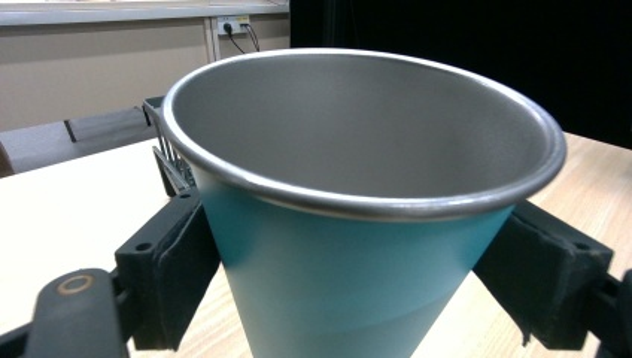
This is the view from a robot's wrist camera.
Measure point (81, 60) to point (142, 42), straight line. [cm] Looks like 24.6 centimetres.
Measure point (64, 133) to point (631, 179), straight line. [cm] Looks like 252.3 centimetres.
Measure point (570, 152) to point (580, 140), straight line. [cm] Looks like 5.4 centimetres.
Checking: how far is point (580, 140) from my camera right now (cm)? It's about 47.5 centimetres away.
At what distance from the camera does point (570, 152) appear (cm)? 44.4 centimetres or so.
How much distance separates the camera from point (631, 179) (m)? It's roughly 0.386 metres from the lens.
